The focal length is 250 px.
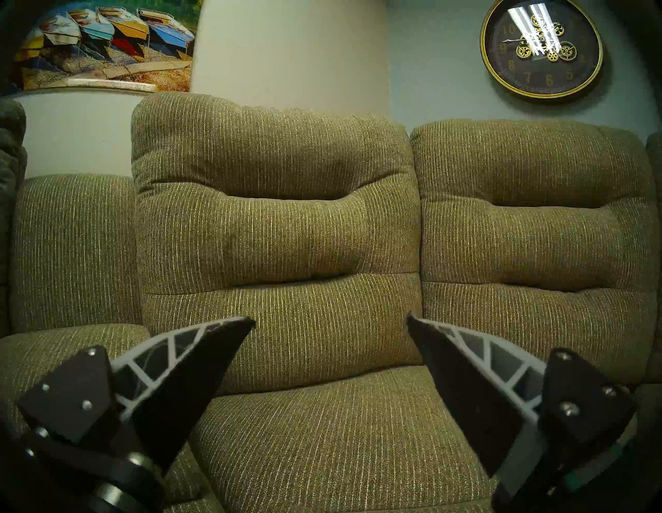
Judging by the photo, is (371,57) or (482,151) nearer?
(482,151)

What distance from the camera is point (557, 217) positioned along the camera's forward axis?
1.667ft

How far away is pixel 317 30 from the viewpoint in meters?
1.131

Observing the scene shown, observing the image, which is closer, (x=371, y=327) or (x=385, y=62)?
(x=371, y=327)

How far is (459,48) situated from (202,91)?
1.261 metres

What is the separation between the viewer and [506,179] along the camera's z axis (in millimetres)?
577

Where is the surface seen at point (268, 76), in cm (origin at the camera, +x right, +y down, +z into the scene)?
(-25.6, -75.4, 100.9)

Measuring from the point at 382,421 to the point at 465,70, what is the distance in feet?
4.938

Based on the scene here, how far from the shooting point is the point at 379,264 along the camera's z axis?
0.564 m

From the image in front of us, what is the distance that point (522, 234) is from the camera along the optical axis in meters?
0.527

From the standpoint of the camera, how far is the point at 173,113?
19.05 inches

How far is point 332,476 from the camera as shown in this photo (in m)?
0.260

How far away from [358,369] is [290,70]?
1235 millimetres

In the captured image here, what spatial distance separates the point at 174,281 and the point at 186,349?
44.6cm

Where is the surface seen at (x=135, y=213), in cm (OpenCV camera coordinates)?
(-41.5, -8.3, 49.9)

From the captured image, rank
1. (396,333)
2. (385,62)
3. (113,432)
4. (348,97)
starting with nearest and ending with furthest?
(113,432), (396,333), (348,97), (385,62)

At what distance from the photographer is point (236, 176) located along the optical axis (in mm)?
544
